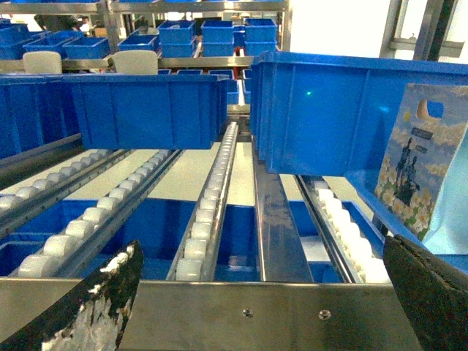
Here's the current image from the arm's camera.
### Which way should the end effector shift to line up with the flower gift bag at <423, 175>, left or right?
Right.

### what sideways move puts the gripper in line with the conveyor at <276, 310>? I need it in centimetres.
1.8 centimetres to the right.

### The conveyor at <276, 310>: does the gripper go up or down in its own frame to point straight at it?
Down.

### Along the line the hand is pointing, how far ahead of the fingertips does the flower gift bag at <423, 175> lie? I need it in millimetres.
About 174 millimetres.

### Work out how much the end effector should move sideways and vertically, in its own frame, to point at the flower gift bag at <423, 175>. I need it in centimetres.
17.0 centimetres to the right / 7.0 centimetres down.

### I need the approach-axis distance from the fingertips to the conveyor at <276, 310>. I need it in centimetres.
About 6.4 centimetres.

